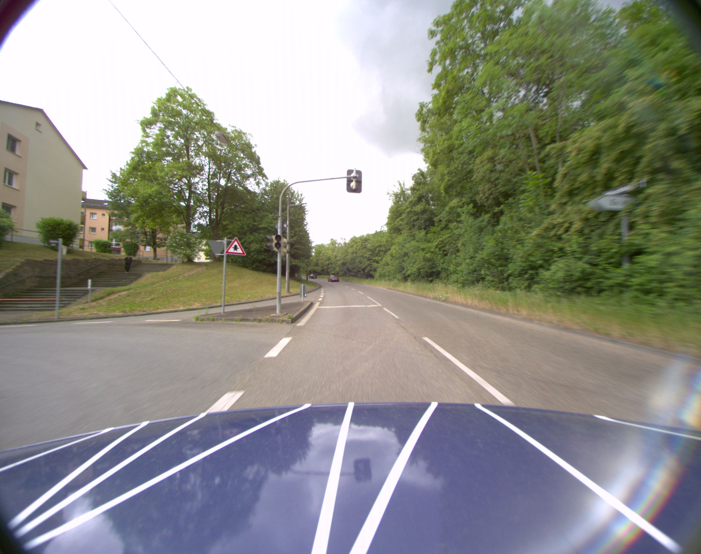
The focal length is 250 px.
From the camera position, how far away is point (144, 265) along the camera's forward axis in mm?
26215

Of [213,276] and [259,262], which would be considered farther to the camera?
[259,262]

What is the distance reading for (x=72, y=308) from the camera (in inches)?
540

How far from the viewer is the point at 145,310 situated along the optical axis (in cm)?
1423

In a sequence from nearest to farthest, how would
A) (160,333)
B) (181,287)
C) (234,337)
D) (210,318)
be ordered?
(234,337) → (160,333) → (210,318) → (181,287)

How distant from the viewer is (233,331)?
812 cm

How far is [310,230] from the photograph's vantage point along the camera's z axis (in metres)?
36.7

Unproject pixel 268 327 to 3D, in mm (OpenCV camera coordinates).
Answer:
(-2872, 1663, 8539)

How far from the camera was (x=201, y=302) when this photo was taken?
654 inches

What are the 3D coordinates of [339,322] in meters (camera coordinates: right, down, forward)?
(-0.47, 1.58, 9.20)

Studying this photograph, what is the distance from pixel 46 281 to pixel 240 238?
1847 cm

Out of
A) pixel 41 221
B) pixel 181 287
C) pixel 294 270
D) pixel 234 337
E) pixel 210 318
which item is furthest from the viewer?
pixel 294 270

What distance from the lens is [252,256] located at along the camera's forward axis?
32.0 meters

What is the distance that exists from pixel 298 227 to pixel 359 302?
66.7ft

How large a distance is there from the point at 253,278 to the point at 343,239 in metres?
46.3

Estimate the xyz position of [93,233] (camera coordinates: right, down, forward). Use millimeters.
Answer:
(-48354, -8641, 46152)

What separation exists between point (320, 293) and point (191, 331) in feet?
53.9

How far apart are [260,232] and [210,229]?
6142 millimetres

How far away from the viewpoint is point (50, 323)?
1108 cm

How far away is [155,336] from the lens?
24.9 ft

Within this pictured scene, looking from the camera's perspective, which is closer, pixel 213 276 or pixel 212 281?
pixel 212 281

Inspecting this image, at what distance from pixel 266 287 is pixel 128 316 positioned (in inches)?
486

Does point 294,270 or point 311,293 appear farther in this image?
point 294,270
